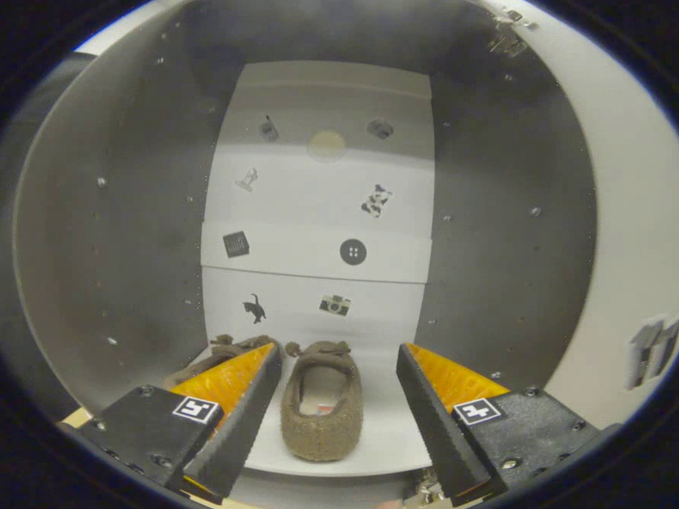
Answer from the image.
From the camera's viewpoint, the closer of pixel <467, 172> and pixel <490, 262> is pixel <490, 262>.
Between pixel <217, 98> and pixel <467, 172>, the distance is 37.7cm.
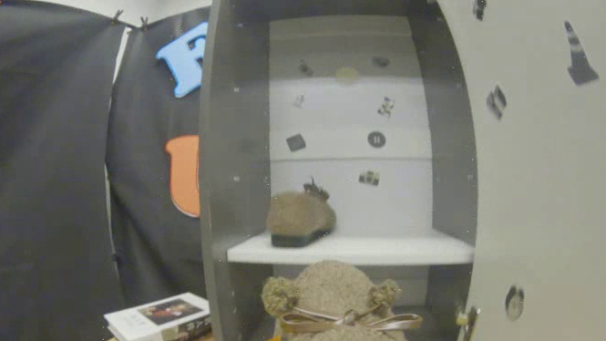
From the camera's viewpoint, the closer of pixel <432, 159> and pixel <510, 237> is pixel <510, 237>.
Between pixel <432, 159> and pixel <378, 154>, the distance is 11.8cm.
